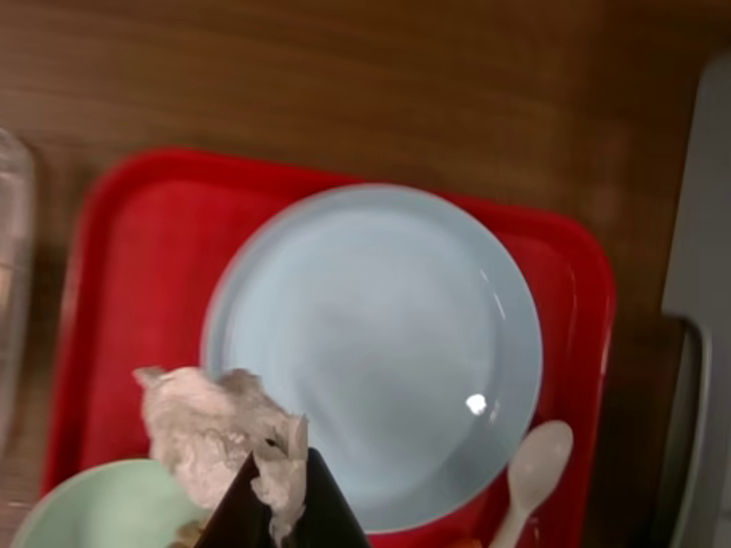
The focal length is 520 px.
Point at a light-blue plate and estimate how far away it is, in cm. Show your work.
Location: (372, 305)
Endpoints: (270, 221), (505, 461)
Apparent span = √((505 − 270)² + (461 − 221)²) = 336 px
True span ≈ 18.4 cm
Depth = focal length × true span / apparent span = 520 × 18.4 / 336 = 28.5 cm
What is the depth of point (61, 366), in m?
0.266
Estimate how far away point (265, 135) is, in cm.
28.9
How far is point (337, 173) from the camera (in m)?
0.292
